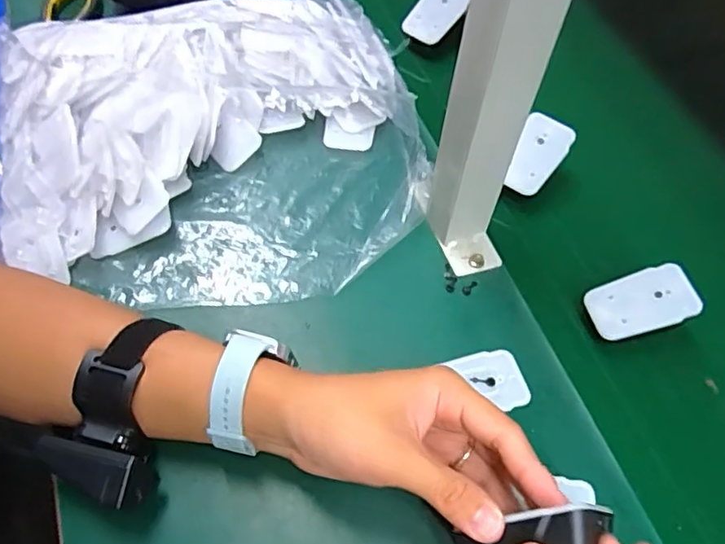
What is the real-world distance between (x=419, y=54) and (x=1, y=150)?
1.296ft

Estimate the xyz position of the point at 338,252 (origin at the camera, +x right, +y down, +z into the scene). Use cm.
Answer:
(-1.9, -1.4, 45.1)

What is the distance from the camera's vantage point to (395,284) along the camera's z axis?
0.440m

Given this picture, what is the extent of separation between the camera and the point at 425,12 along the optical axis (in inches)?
23.99

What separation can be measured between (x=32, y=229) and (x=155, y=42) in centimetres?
18.8

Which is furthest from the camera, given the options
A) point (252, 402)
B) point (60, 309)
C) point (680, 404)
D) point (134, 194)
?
point (134, 194)

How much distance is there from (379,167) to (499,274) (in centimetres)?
14.6

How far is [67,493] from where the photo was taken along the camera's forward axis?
1.093ft

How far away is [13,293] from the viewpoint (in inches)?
13.38

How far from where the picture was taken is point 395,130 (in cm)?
53.2

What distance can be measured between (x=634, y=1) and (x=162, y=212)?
0.682 metres

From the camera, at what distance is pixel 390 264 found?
0.449 meters

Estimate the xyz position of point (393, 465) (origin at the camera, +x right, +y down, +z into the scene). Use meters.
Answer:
(0.015, 0.092, 0.260)

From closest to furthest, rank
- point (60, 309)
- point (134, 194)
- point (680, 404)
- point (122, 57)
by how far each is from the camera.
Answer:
point (60, 309) < point (680, 404) < point (134, 194) < point (122, 57)

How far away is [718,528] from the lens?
347 millimetres

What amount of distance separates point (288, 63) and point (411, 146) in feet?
0.408

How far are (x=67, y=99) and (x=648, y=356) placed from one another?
0.492m

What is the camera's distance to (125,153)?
443mm

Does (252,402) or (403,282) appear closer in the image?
(252,402)

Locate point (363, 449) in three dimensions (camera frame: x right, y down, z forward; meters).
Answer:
(0.000, 0.086, 0.266)

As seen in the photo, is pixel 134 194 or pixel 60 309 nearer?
pixel 60 309

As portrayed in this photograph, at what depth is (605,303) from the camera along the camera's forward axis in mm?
414
